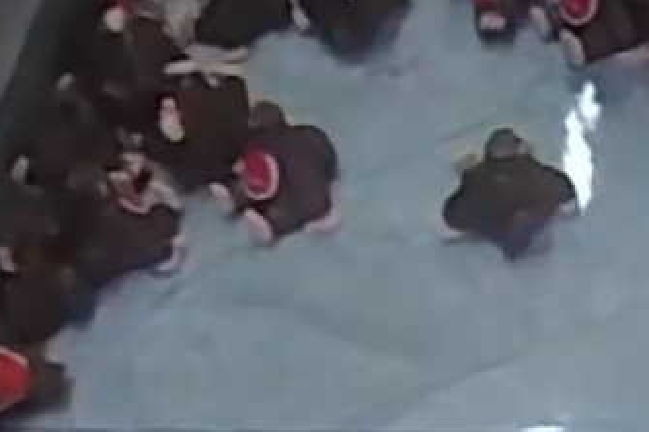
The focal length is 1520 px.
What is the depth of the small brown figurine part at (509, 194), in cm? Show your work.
Opposite edges: (529, 144), (457, 233)
True span ≈ 2.1 cm
Span in pixels = √((529 − 457)² + (233 − 144)²) = 114 px
Depth = focal length × true span ÷ span in pixels = 1520 × 2.1 ÷ 114 = 28.0 cm
